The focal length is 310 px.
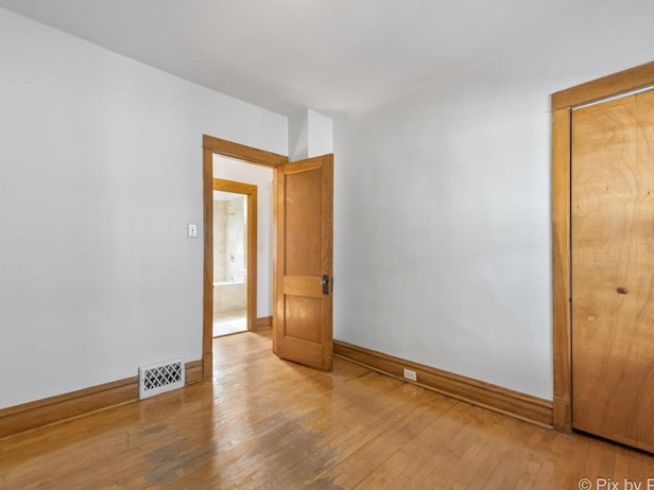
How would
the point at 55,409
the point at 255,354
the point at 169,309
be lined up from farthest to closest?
the point at 255,354 → the point at 169,309 → the point at 55,409

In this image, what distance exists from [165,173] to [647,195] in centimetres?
337

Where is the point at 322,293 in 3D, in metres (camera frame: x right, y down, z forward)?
(-0.05, 0.48, 3.07)

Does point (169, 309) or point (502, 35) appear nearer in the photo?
point (502, 35)

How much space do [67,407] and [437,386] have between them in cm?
279

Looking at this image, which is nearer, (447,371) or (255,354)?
(447,371)

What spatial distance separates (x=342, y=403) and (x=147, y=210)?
2221 mm

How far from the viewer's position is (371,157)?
3.22 meters

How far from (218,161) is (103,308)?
8.45ft

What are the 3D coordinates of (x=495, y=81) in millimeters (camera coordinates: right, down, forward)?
(1280, -1245, 2358)

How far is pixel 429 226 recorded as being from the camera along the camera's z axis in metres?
2.73

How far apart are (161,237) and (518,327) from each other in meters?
2.90

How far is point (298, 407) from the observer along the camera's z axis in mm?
2342

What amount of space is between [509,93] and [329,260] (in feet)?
6.48

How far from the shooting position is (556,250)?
2033 millimetres

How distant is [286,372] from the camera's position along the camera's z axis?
9.95 ft

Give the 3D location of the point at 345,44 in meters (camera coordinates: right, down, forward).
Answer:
(0.14, -1.46, 2.27)

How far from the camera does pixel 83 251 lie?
2.29 metres

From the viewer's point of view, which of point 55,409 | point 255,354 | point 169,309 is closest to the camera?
point 55,409

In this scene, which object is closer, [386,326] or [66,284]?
[66,284]

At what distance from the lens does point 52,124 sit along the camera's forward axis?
7.19 feet

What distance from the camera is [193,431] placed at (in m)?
2.05

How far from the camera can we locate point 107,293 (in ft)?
7.83
